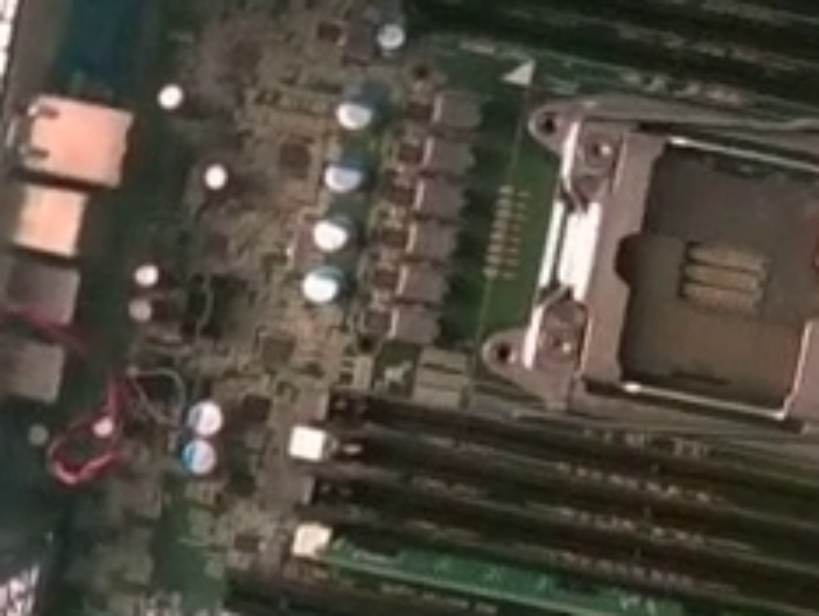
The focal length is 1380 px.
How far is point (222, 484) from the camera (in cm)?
33.4
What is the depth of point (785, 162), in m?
0.324
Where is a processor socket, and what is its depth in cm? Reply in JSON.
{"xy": [729, 260], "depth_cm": 32.8}
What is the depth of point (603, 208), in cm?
32.4
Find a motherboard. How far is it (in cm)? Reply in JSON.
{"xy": [645, 295], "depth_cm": 32.8}
